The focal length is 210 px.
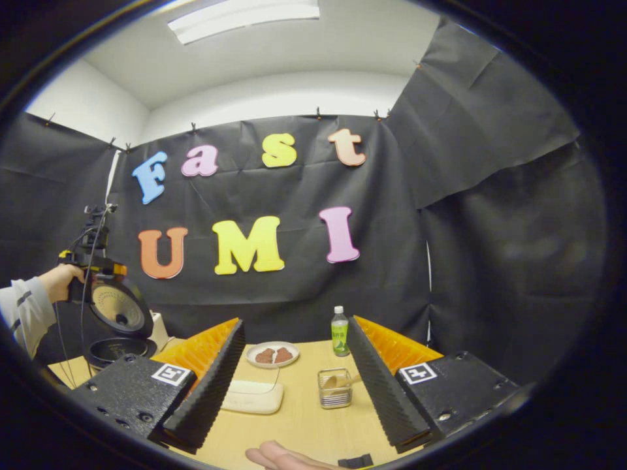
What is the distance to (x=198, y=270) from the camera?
37.33 inches

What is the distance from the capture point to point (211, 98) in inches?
52.23

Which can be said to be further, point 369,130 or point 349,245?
point 369,130

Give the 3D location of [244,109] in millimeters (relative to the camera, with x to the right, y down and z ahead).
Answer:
(-497, -1097, 1267)

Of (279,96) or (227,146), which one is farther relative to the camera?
(279,96)

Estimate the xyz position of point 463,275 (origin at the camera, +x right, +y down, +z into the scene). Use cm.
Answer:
(68.8, 20.2, 75.1)

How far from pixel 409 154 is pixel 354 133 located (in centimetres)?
39.3

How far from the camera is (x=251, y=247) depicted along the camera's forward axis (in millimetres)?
1044

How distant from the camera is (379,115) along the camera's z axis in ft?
4.235

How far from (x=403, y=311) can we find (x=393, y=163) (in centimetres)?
95.4

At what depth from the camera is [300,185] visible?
113.2 cm

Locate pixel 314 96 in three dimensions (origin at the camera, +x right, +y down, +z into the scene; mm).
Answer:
(43, -1287, 1363)

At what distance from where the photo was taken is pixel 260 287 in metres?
1.002

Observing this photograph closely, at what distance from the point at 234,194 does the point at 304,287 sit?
2.213 feet

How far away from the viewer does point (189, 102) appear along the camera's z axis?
1313mm

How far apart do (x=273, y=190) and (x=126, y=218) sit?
0.894 metres

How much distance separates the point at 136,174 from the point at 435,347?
207.3 centimetres

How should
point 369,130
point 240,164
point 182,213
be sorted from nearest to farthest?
point 182,213
point 240,164
point 369,130

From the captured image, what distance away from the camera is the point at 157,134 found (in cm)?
121.2

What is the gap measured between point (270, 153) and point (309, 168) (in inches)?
10.02

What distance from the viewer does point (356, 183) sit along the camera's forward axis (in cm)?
111.8

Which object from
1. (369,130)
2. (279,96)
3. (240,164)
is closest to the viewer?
(240,164)
